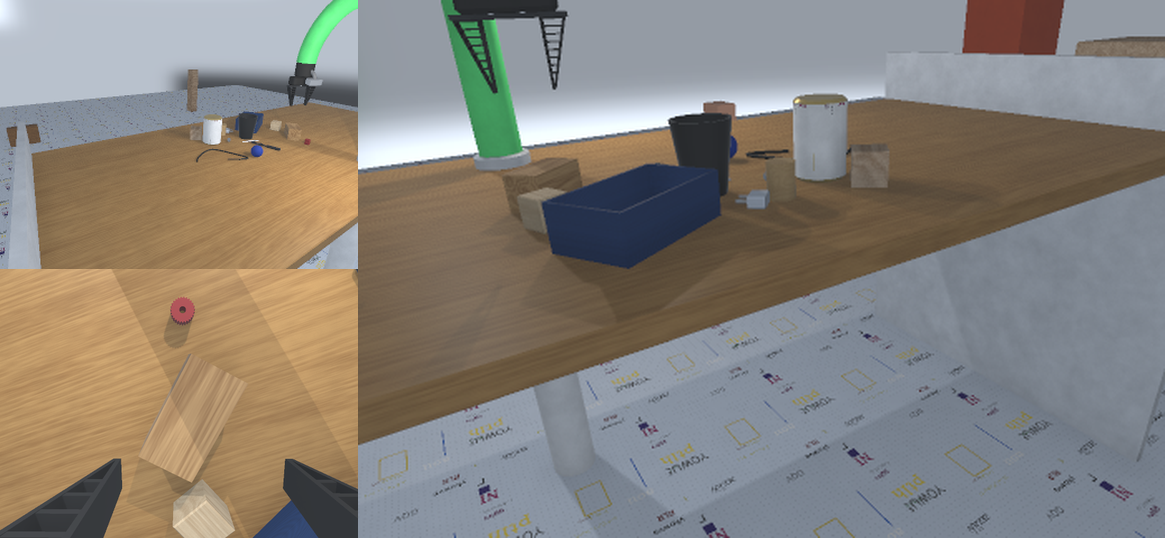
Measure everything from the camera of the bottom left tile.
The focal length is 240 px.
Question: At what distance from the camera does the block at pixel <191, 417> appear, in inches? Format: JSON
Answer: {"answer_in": 7}

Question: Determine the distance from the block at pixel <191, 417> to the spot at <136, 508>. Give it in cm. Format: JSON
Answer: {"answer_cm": 13}

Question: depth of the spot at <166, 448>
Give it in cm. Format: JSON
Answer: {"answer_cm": 20}

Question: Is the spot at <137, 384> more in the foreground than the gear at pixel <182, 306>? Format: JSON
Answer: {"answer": false}

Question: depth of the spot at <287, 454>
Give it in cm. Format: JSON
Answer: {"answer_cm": 25}

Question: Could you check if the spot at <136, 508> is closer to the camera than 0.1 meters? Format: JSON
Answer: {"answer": false}

